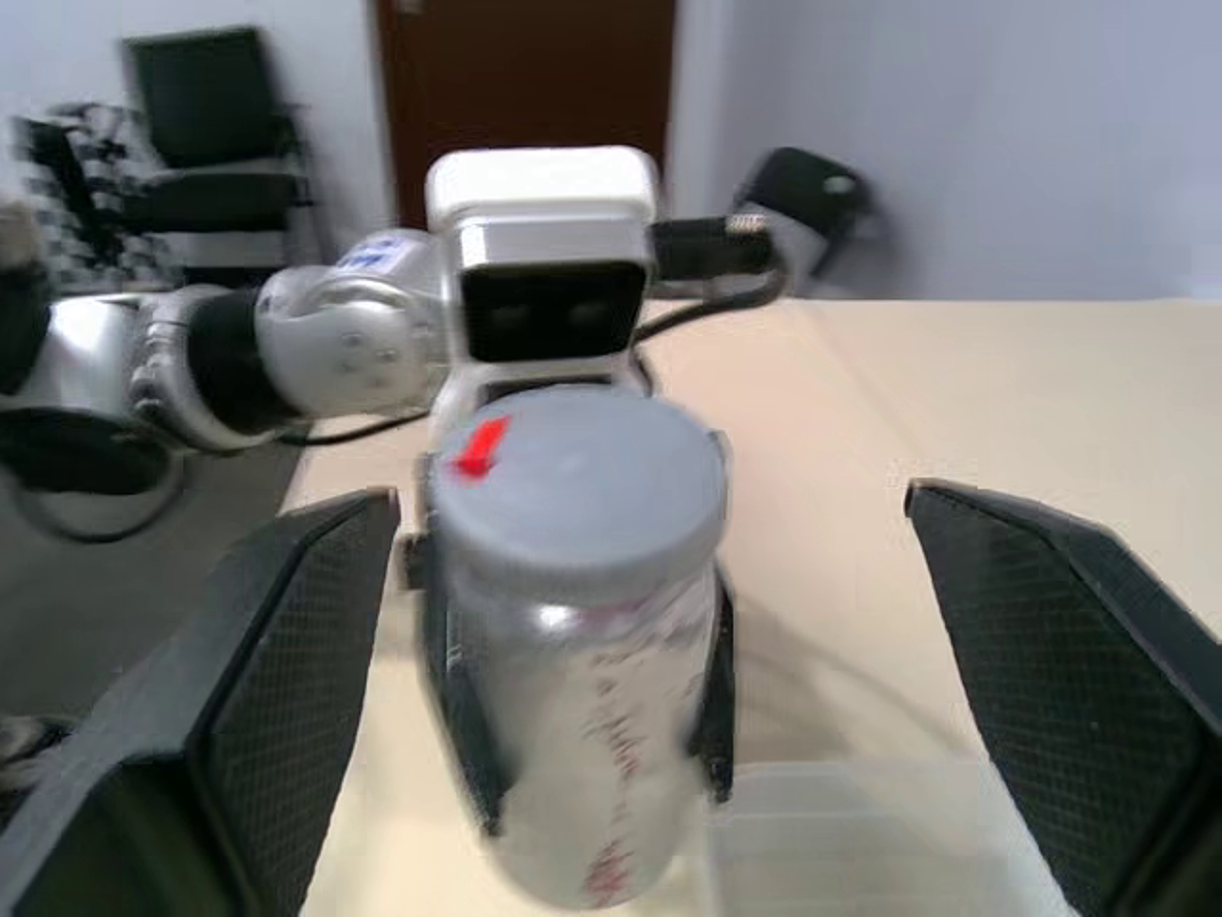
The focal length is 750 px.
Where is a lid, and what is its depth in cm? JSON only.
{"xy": [579, 495], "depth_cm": 10.1}
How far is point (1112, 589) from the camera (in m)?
0.067
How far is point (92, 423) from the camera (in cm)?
27.2
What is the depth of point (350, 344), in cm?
25.5
